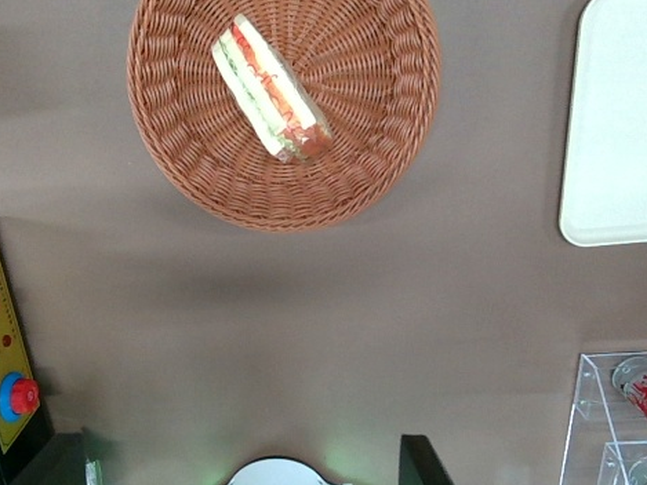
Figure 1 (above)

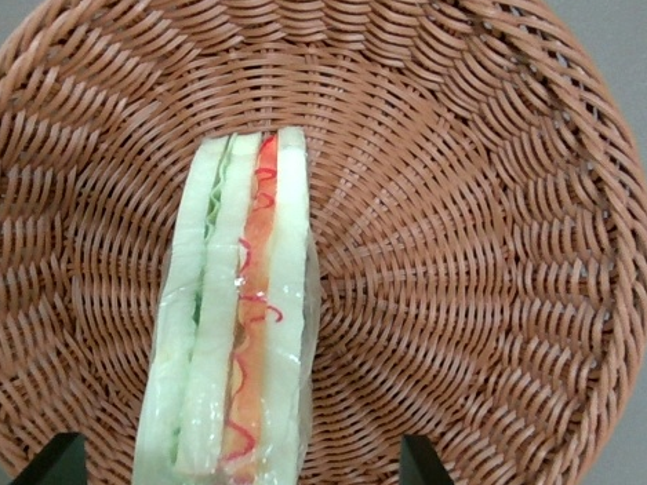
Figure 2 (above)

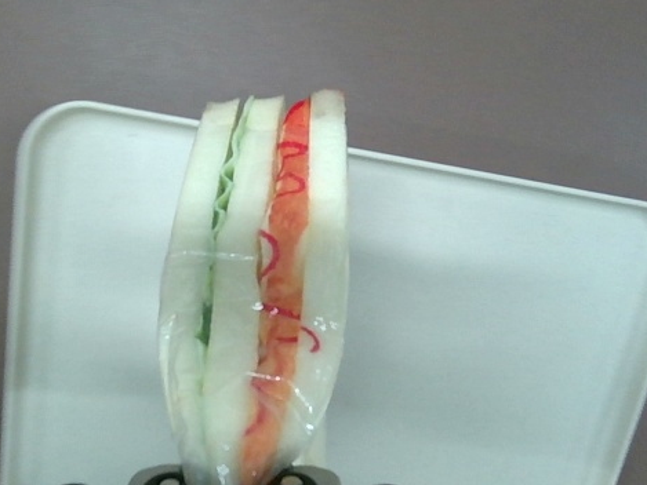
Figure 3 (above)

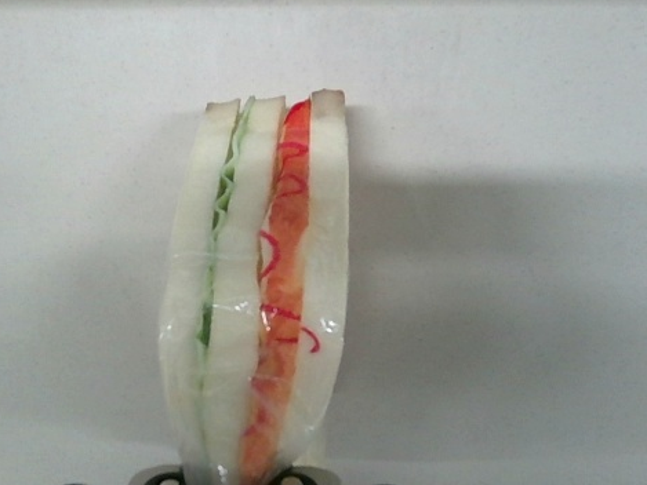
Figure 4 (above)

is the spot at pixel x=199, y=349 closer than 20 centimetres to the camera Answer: Yes
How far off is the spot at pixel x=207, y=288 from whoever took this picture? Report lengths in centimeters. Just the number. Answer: 12.8
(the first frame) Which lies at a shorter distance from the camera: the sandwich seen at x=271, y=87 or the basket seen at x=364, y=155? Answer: sandwich
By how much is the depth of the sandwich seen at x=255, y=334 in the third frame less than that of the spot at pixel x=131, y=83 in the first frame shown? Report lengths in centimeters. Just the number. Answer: 37.6
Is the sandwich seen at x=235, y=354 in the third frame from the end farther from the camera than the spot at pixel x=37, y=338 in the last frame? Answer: No
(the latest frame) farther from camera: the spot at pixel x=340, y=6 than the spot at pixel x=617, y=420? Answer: No
